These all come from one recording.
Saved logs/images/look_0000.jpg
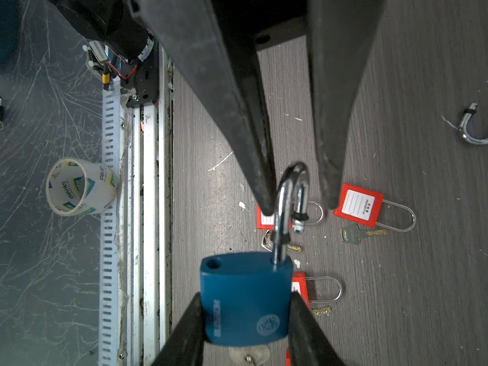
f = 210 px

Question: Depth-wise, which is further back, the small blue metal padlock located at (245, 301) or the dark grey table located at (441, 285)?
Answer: dark grey table

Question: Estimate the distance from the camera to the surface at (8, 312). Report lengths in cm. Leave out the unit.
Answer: 40.4

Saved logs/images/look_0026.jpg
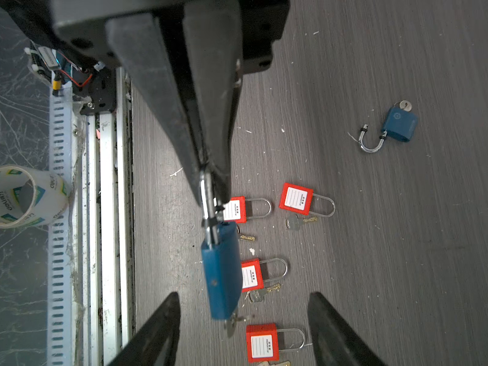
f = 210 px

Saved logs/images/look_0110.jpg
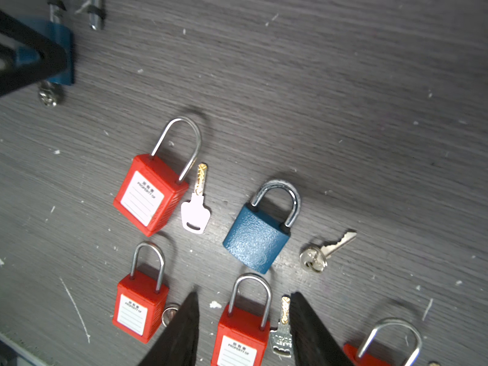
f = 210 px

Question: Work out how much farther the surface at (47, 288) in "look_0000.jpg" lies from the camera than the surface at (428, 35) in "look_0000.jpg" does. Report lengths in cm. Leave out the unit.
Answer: 13.3

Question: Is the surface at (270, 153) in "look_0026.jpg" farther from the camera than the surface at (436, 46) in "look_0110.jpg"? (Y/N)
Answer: Y.

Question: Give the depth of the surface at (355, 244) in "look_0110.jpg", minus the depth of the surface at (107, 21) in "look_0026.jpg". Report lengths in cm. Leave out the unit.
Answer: 5.8

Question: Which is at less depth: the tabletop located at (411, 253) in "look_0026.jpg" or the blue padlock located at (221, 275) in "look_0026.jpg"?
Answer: blue padlock

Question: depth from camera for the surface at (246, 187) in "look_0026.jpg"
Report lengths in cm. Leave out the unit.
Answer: 33.9

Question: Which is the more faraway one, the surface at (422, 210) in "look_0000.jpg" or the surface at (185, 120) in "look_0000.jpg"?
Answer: surface at (185, 120) in "look_0000.jpg"

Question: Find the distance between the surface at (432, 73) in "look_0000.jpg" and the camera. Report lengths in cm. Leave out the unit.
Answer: 24.6

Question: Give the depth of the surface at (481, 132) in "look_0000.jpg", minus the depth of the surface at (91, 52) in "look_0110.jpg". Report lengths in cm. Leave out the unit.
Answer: 6.8

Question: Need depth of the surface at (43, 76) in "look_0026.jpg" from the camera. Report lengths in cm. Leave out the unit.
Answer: 36.8

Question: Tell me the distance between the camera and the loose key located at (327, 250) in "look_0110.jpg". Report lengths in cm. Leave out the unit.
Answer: 14.0

